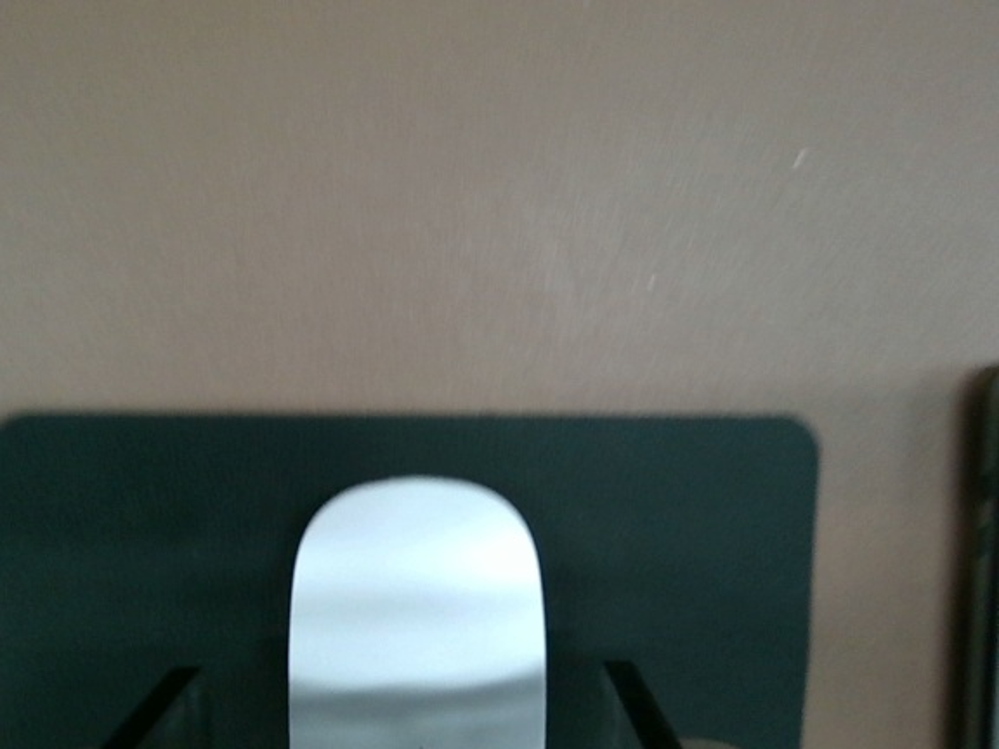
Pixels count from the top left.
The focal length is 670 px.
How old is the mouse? Can't tell from the photo.
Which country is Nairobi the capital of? Kenya.
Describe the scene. A white, rounded computer mouse rests on a dark mouse pad with rounded corners, on a plain brownish surface. Two dark gripper fingertips show at the bottom, and part of a dark object is visible at the right edge. The picture is slightly blurry.
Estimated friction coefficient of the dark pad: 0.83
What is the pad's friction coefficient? 0.83
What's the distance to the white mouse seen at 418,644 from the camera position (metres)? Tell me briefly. Close to 0.159 m.
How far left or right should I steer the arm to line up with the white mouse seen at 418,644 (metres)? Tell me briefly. Estimate: 0.003 m to the right.
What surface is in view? A plain brownish tabletop.
